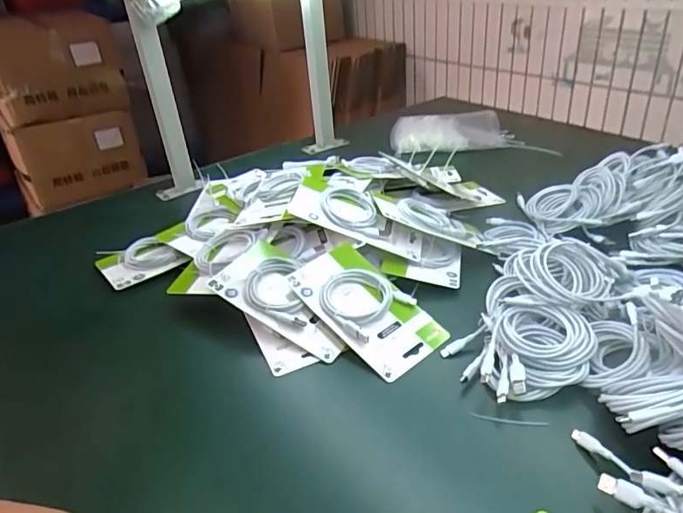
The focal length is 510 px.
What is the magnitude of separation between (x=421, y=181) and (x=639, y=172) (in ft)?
1.00

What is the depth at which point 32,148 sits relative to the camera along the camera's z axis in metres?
1.83

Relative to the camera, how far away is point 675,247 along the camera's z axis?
1.973 feet

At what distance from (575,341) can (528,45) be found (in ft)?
4.15

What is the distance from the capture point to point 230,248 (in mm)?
686

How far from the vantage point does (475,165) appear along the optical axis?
0.99 metres

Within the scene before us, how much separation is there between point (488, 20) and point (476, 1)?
7.9 centimetres

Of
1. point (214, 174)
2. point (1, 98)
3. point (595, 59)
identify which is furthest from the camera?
point (1, 98)

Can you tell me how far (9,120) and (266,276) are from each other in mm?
1610

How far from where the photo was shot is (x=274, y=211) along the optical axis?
702 millimetres

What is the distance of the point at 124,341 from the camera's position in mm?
684

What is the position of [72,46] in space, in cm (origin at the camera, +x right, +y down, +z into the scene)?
(-90.2, -70.7, 179.7)

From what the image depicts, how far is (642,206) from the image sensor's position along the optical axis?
0.65m

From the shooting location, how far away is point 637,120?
1.34m

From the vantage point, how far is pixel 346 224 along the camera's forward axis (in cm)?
65.3

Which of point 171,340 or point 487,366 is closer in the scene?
point 487,366

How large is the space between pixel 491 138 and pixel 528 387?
669mm

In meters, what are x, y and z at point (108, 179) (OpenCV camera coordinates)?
(-0.884, -0.292, 2.029)

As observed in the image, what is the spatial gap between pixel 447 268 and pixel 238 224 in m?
0.28

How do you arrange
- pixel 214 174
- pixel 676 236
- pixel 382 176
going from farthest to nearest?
pixel 214 174 > pixel 382 176 > pixel 676 236

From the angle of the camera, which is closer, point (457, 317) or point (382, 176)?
point (457, 317)

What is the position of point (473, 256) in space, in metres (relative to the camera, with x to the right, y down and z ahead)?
(0.176, 0.001, 0.671)
